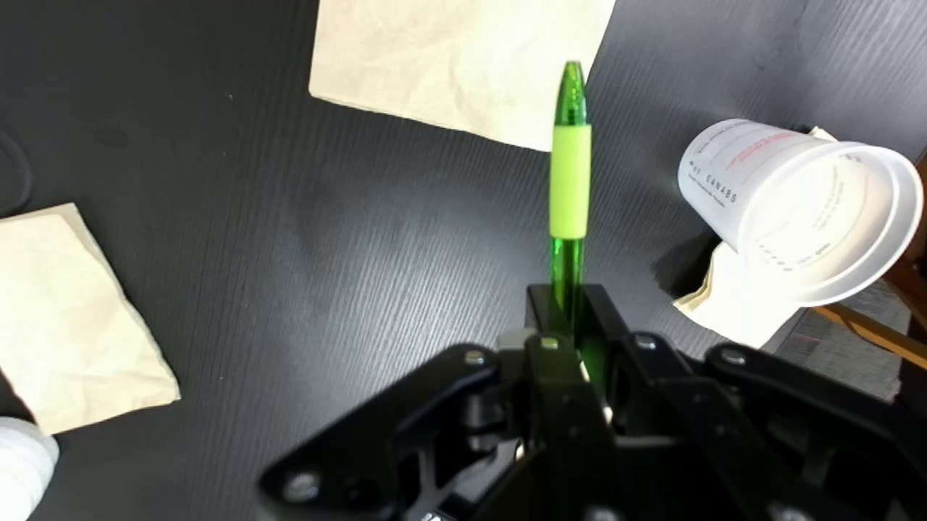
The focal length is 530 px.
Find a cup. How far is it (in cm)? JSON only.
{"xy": [806, 200], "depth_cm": 35.1}
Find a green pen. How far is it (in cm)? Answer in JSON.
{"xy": [571, 149], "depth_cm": 15.5}
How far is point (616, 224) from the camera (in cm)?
39.5
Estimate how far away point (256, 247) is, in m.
0.380
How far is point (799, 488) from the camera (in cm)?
7.5
